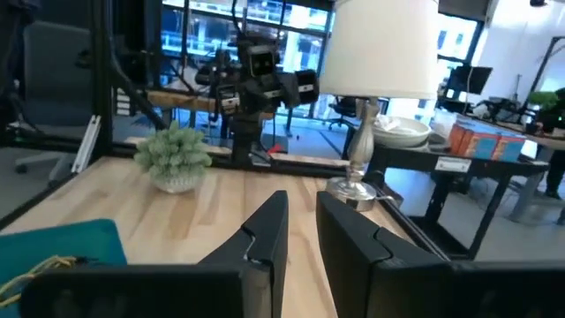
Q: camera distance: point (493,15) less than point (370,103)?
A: nope
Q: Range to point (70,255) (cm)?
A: Point (70,255) sits 38.1 centimetres from the camera.
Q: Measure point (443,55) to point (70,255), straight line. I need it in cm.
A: The distance separating point (443,55) and point (70,255) is roughly 557.6 centimetres.
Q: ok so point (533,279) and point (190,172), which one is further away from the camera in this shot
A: Looking at point (533,279) and point (190,172), the one further back is point (190,172).
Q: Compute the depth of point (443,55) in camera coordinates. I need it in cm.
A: The distance between the lens and point (443,55) is 472.5 centimetres.
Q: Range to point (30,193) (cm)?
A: The camera sees point (30,193) at a depth of 186.0 centimetres.
